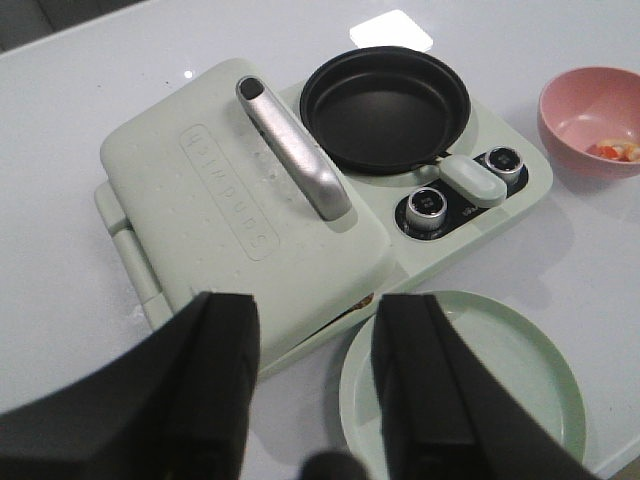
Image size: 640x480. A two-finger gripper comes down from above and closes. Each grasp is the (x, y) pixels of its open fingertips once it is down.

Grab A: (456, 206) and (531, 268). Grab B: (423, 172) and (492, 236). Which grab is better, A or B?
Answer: B

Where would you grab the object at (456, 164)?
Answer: [[436, 163], [503, 229]]

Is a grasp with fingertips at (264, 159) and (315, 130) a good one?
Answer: Yes

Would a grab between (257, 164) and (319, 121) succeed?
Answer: Yes

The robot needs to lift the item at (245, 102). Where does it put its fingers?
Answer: [[268, 168], [320, 132]]

